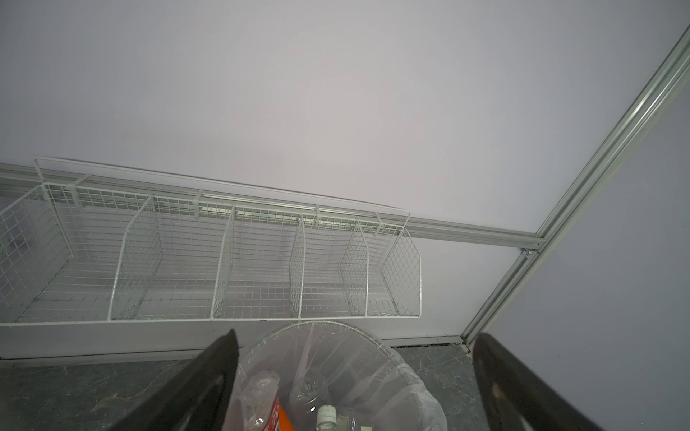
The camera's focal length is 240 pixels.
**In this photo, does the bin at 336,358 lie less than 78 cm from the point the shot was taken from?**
Yes

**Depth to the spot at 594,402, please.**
54.5 cm

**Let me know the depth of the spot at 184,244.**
44.2 cm

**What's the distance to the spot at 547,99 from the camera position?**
46.0 cm

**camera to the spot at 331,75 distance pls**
36.1 cm

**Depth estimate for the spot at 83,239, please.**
39.6 cm

